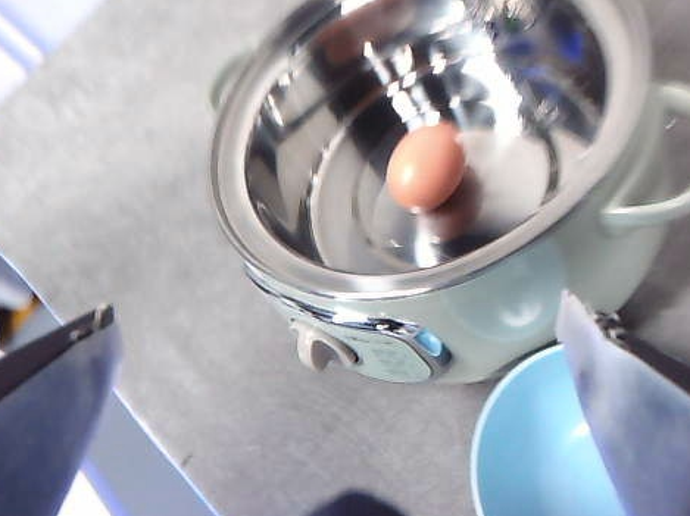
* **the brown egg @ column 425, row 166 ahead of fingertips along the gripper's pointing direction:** 24 cm
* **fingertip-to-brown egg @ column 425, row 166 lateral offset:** right by 5 cm
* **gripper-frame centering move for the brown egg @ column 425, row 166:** right by 5 cm; down by 5 cm
